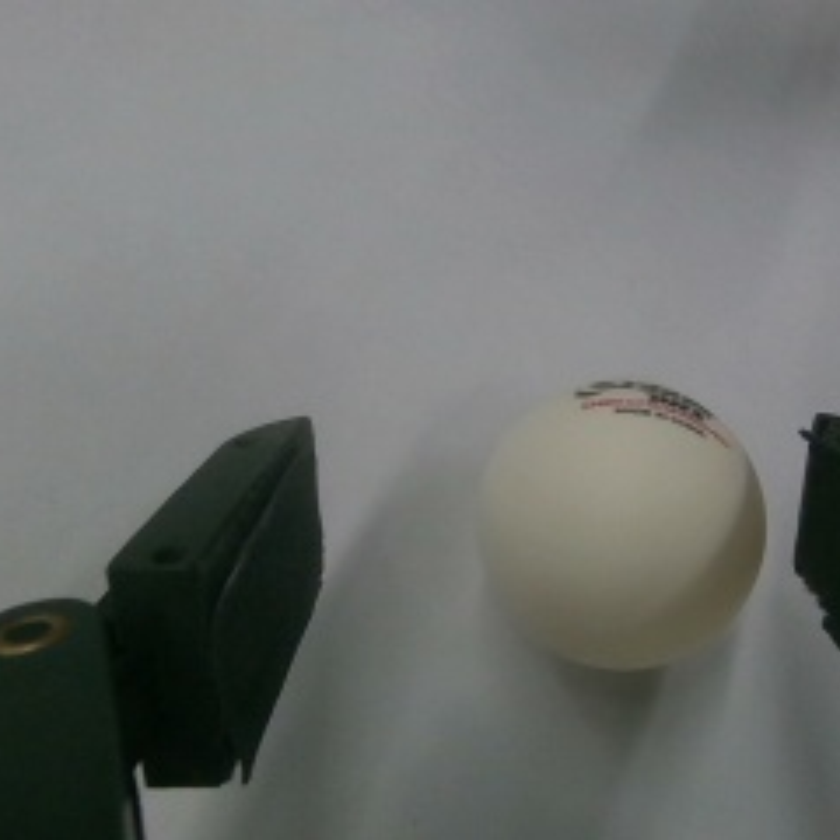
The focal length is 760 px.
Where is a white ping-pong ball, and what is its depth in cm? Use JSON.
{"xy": [624, 526], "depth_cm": 9.6}
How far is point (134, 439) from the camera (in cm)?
12.9
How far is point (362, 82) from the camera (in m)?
0.197
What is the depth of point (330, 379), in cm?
14.2
